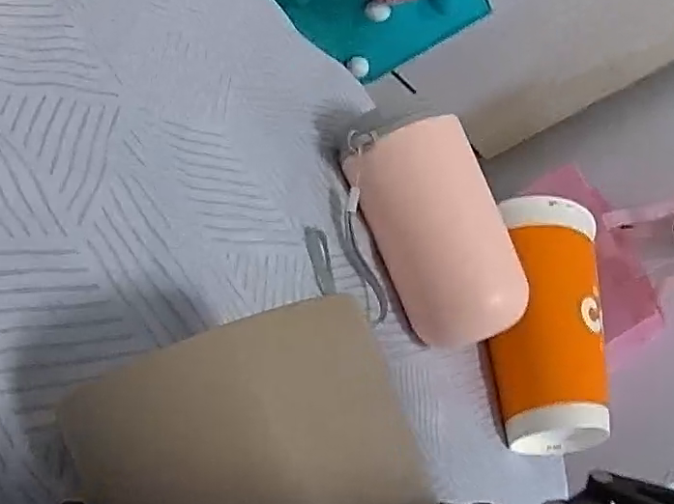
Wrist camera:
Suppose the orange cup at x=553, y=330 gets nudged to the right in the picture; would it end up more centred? no
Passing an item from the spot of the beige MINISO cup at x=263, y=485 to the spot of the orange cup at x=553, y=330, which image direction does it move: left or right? right
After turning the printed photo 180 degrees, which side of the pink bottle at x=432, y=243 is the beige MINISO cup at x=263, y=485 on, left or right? right
